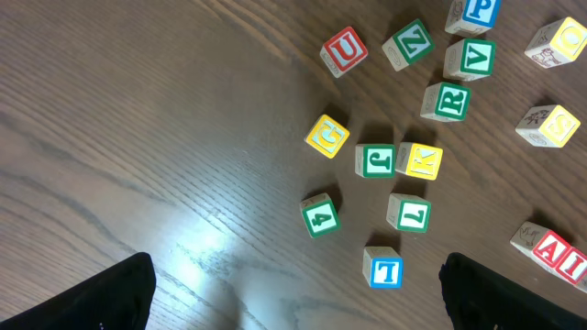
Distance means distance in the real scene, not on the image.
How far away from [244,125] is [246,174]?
49 millimetres

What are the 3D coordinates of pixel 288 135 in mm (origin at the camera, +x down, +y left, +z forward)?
(-30, 7, 296)

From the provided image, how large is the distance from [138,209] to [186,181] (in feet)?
0.187

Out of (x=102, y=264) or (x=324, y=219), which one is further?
(x=102, y=264)

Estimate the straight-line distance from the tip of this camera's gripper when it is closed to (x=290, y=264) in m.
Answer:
0.226

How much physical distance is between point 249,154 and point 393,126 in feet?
0.481

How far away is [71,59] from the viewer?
282 millimetres

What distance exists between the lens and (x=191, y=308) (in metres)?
0.313

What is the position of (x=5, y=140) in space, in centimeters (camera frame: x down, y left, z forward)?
(-2.5, 28.4, 28.8)

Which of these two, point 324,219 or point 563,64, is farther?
point 563,64

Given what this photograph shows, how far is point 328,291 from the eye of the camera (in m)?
0.316

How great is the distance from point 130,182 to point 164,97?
0.092m

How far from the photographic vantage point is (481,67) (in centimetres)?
26.5

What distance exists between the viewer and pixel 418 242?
0.313 m

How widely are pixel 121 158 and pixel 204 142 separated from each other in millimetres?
84

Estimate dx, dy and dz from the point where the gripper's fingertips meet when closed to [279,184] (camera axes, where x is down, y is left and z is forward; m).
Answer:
(-0.015, 0.016, 0.206)

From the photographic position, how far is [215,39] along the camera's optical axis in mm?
284

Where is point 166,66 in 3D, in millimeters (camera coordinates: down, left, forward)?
(-96, 125, 286)

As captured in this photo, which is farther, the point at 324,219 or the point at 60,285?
the point at 60,285

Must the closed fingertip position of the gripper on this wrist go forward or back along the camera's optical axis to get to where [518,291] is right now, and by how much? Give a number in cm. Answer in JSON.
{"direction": "back", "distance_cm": 2.7}

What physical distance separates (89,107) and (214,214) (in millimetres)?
159

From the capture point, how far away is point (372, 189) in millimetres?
305

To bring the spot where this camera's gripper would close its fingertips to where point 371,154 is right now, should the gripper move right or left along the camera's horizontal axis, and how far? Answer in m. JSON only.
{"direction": "right", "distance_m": 0.069}

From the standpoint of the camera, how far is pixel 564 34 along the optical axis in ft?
0.868

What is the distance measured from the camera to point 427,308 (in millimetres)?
322
